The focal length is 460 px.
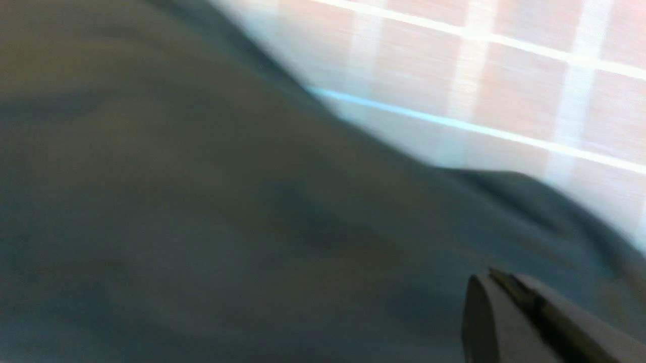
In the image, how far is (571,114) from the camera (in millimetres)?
202

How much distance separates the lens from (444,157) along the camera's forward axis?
21.0cm

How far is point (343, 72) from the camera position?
0.686 ft

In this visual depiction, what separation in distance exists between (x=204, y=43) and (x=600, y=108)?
17.5cm

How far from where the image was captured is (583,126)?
20.2 cm

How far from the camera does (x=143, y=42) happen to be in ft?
0.649

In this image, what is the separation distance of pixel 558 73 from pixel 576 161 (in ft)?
0.130

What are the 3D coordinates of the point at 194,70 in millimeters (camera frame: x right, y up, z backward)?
(-60, 52, -199)

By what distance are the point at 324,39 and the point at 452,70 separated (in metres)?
0.059

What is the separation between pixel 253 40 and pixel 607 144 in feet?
0.543

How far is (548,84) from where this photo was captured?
0.201m

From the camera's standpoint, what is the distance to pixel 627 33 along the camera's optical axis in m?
0.195

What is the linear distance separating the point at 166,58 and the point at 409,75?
0.107m

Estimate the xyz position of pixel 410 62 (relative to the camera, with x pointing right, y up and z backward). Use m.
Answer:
(0.035, 0.057, -0.205)

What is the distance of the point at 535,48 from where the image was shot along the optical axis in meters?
0.199

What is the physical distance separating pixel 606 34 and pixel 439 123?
7.8 centimetres

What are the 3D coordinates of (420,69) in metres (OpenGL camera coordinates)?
(0.039, 0.054, -0.205)

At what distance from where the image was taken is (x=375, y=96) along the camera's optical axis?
0.209m
